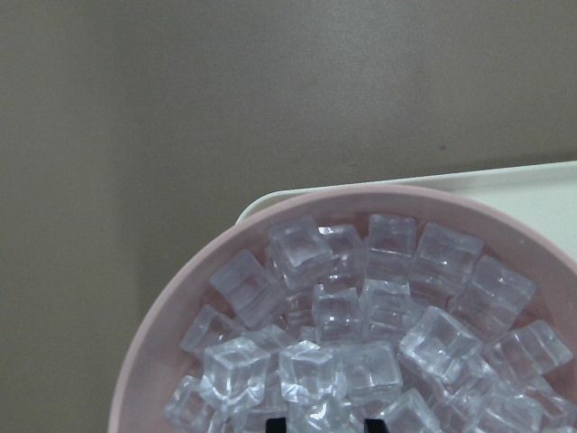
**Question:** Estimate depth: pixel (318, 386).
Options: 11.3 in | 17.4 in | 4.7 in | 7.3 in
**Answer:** 7.3 in

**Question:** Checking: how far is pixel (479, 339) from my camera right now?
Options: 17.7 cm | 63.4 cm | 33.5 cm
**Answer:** 17.7 cm

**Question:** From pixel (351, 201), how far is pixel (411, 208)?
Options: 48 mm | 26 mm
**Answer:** 26 mm

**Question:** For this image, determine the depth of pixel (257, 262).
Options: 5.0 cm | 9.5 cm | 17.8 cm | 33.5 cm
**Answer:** 17.8 cm

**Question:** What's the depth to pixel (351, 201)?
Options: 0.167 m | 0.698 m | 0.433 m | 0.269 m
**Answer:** 0.167 m

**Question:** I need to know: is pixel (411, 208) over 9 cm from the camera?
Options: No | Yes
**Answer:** Yes

